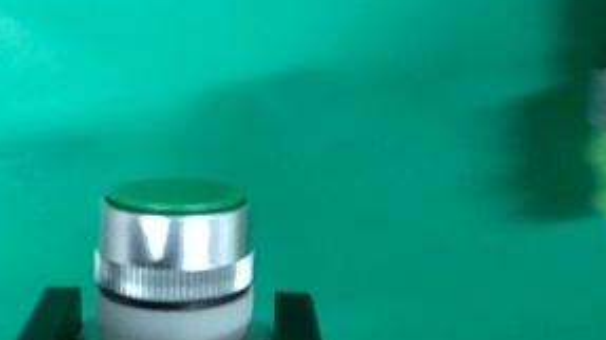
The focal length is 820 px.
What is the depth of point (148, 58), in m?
0.194
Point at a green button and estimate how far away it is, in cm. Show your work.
Position in the image: (169, 197)
Edge pixels: (108, 197), (245, 197)
Size in pixels = 245 - 108 = 137 px
Physical size ≈ 2.4 cm
Depth = focal length * physical size / size in pixels = 820 * 2.4 / 137 = 14.4 cm
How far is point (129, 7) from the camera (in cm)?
19.0
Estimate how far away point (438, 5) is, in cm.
19.1
